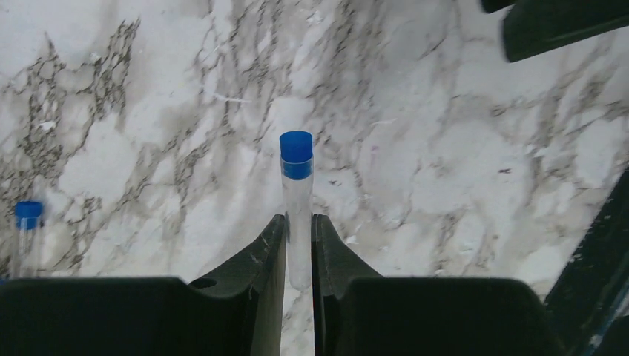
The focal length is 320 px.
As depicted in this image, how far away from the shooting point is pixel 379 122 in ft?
0.769

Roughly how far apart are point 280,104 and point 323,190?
69mm

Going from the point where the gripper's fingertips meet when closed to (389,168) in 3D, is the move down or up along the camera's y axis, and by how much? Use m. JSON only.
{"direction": "up", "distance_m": 0.029}

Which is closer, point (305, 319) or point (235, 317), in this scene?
point (235, 317)

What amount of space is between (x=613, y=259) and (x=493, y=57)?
202 millimetres

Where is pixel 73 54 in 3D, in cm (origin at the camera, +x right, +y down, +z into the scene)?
(-15.9, -8.3, 20.7)

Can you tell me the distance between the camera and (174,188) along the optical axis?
22.5 centimetres

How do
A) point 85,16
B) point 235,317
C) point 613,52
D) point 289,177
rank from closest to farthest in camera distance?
1. point 235,317
2. point 289,177
3. point 85,16
4. point 613,52

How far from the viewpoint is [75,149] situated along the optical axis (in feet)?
0.705

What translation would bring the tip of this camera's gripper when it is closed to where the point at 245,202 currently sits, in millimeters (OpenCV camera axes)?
(-45, -4, 83)

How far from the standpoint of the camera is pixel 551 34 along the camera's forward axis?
9.8 cm

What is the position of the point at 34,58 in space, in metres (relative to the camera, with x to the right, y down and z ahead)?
(-0.182, -0.079, 0.205)

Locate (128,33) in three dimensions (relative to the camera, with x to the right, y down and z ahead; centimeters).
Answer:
(-12.4, -9.7, 20.9)

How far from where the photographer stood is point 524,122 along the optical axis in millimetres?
246

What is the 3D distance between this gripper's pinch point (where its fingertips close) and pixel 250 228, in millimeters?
97

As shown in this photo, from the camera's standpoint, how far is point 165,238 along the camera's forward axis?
0.753ft

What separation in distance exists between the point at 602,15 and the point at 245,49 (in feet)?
0.611

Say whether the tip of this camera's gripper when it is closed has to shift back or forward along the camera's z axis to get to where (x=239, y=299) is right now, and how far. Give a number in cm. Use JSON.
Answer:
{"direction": "back", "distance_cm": 9.9}

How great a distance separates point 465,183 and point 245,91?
17.8 cm

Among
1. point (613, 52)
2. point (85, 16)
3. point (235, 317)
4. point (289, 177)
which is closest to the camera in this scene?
point (235, 317)

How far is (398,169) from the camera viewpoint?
0.241 meters

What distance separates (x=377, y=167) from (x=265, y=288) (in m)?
0.176

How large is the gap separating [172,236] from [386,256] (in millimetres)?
160

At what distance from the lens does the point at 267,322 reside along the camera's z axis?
0.260 feet

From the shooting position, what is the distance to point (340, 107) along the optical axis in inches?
9.04

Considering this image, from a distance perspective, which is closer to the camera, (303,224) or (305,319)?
(303,224)
